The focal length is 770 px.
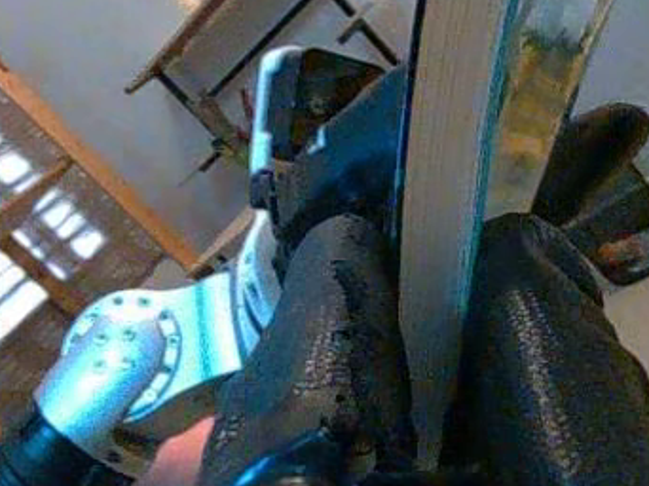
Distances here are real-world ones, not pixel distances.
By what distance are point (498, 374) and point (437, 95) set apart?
0.082ft

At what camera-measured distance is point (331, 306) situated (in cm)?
6.9

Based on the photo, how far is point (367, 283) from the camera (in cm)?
7.1

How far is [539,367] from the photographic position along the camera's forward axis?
0.064 metres

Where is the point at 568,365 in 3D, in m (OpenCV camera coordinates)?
(0.020, 0.010, 0.063)

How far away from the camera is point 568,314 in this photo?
0.067m

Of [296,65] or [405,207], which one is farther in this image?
[296,65]

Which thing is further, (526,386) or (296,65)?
(296,65)

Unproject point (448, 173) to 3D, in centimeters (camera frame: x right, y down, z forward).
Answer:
(1.1, -0.6, 7.0)

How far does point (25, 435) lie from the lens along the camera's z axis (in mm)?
330

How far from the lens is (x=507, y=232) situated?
75 millimetres

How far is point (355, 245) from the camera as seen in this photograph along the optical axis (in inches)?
2.97

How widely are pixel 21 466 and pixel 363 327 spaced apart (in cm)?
30.0

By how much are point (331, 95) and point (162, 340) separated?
122 mm

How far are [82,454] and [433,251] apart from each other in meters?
0.281

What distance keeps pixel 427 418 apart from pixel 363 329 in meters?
0.017

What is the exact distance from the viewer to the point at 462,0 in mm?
63

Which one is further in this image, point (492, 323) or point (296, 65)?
point (296, 65)

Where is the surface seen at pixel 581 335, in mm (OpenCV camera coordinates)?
(22, 8, 65)

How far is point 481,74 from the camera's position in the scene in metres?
0.066
